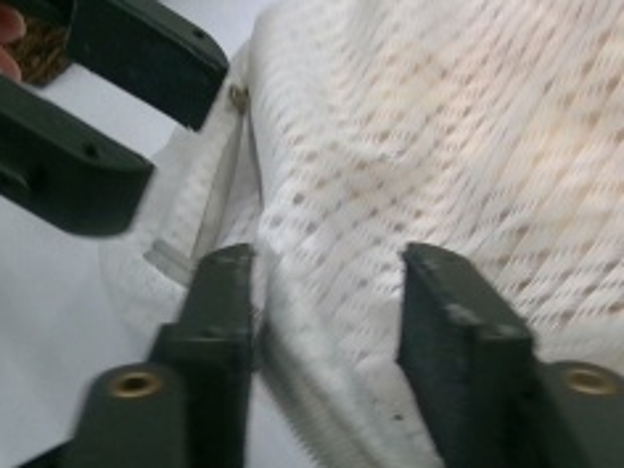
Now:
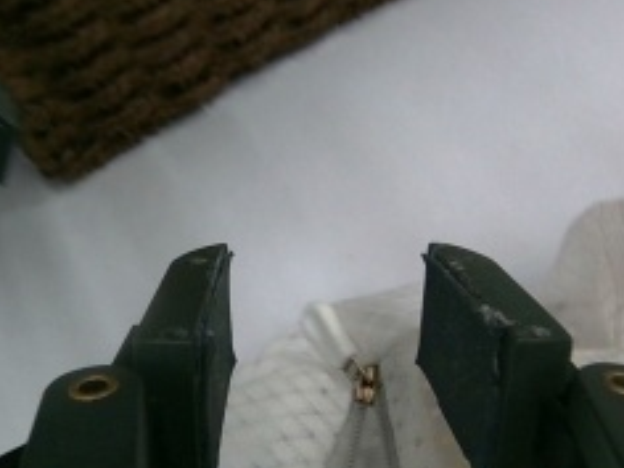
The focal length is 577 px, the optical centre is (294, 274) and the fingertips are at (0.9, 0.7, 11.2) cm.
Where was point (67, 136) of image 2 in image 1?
[33, 43]
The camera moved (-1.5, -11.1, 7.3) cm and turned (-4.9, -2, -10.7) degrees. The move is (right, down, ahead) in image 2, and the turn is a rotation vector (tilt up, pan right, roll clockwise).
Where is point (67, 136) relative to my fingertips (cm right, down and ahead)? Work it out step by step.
In image 1: (33, 43)
Lens distortion: small
With the camera's turn undone = (33, 43) rotated by (4.9, 2, 10.7) degrees = (99, -57)
Disparity in y = -57 - 136 = -193 px
Pixels from centre = -57 - 274 = -331 px
Depth = (focal length * move down - pixels from centre * move ahead) / disparity = (577 * (-11.1) - (-331) * 7.3) / (-193) = (-6404.7 - (-2416.3)) / (-193) = -3988.4 / (-193) = 20.7 cm
Right of the camera = (x - centre x) * depth / focal length = (67 - 294) * 20.7 / 577 = -8.1 cm
Down from the camera = (y - centre y) * depth / focal length = (136 - 274) * 20.7 / 577 = -5.0 cm
Offset = (right, down, depth) - fingertips = (-8.1, -5.0, 20.7) - (0.9, 0.7, 11.2) = (-9.0, -5.7, 9.5) cm
Between the fingers? no
